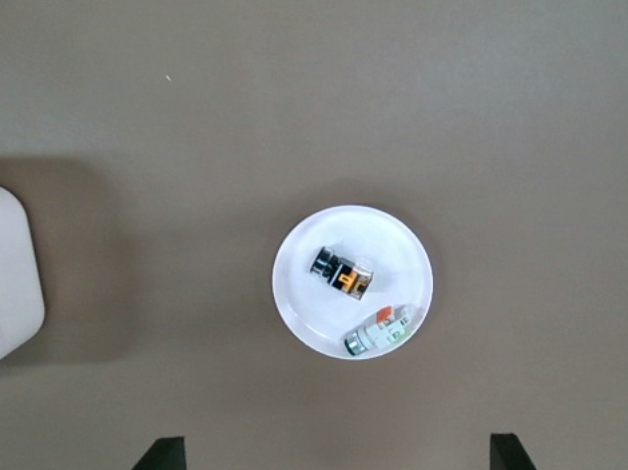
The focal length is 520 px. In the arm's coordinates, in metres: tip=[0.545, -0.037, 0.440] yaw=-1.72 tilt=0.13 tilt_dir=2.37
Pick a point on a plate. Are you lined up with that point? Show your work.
Plate: at (364, 235)
Spot straight below the gripper: (386, 226)
Gap right in the image ≈ -0.027 m
Gap up in the image ≈ -0.011 m
Image right, in the arm's axes = (cos(yaw), sin(yaw)) = (cos(-1.72), sin(-1.72)) = (-0.149, -0.989)
Image up, in the arm's axes = (-sin(yaw), cos(yaw)) = (0.989, -0.149)
Move = gap right · image right + gap up · image up = -0.027 · (-0.149, -0.989) + (-0.011) · (0.989, -0.149) = (-0.007, 0.028) m
Goal = tip + move = (0.545, -0.037) + (-0.007, 0.028) = (0.538, -0.009) m
Length of the move = √((-0.007)² + 0.028²) = 0.029 m
Lined up (within 0.02 m)? 0.029 ≥ 0.02, so no
